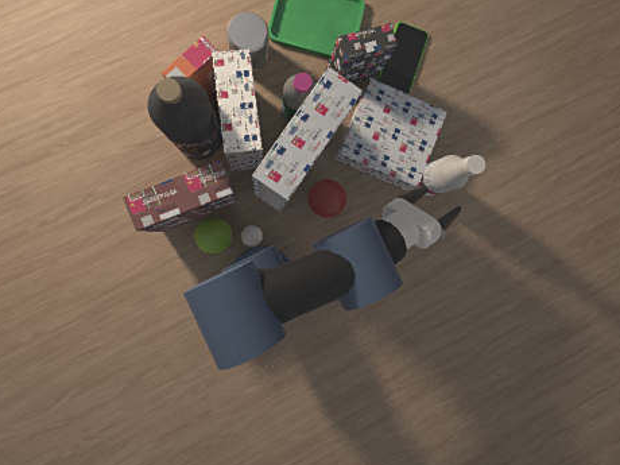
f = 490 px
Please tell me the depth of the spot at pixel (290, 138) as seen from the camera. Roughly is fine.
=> 25 inches
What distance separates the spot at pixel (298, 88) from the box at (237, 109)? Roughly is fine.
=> 4 inches
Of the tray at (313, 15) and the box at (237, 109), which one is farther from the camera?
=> the tray
